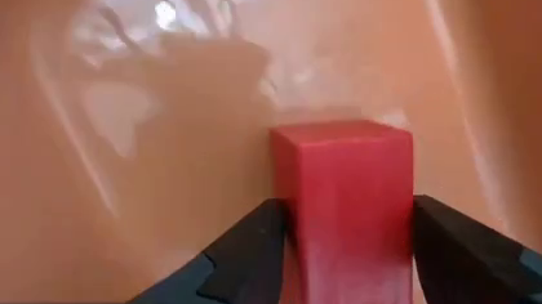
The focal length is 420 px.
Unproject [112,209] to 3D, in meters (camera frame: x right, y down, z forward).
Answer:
(-0.043, 0.016, 0.118)

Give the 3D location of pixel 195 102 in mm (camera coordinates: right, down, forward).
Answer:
(-20, -14, 116)

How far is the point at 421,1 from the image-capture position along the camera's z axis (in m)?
0.121

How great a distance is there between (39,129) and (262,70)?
6.0 cm

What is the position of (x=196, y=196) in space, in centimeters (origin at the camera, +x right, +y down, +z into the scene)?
(-2.1, 1.2, 12.0)

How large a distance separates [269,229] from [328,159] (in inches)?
0.77

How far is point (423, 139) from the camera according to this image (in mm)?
129

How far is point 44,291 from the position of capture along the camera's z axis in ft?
0.391

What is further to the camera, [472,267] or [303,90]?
[303,90]

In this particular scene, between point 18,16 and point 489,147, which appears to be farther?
point 489,147

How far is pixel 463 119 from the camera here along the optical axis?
0.130 metres

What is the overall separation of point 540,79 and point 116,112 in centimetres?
11.9

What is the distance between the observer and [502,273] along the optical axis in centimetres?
6.4

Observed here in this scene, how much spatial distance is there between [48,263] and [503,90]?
0.142m

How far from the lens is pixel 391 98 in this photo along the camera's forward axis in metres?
0.125

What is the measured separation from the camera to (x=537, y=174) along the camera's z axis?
129 millimetres

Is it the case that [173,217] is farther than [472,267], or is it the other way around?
[173,217]

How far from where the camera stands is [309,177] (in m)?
0.090

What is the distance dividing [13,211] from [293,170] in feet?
0.249

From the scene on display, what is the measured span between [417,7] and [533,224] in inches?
3.26

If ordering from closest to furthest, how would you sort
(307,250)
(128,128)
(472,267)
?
(472,267) < (307,250) < (128,128)

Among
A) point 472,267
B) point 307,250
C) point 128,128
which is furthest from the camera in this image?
point 128,128

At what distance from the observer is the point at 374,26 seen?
12.1 cm
